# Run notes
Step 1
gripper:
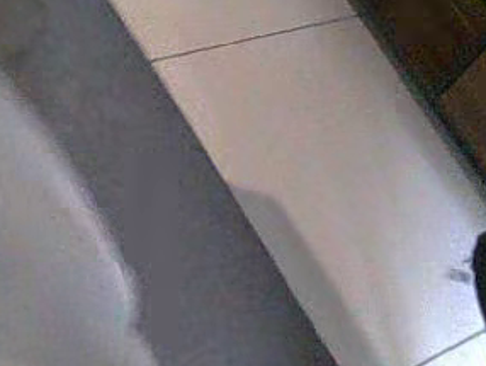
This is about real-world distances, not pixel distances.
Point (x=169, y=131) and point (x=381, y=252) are 49 cm apart.
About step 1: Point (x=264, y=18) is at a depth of 105 cm.
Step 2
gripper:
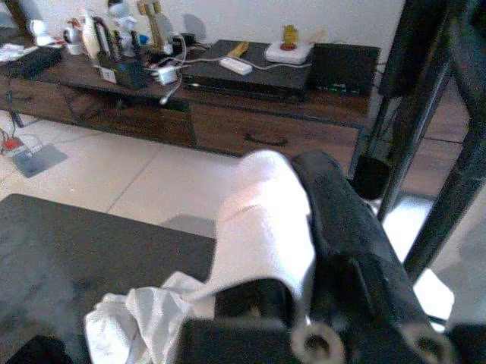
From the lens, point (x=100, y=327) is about 43 cm away.
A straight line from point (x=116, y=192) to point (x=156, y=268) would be 65 cm long.
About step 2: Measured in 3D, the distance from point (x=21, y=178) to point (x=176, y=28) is 85 cm.
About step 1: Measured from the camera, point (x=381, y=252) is 94 cm away.
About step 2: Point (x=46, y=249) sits 59 cm from the camera.
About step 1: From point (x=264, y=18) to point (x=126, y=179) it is 61 cm.
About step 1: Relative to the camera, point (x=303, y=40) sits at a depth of 106 cm.
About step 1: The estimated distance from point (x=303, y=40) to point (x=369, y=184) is 25 cm.
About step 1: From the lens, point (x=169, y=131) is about 53 cm away.
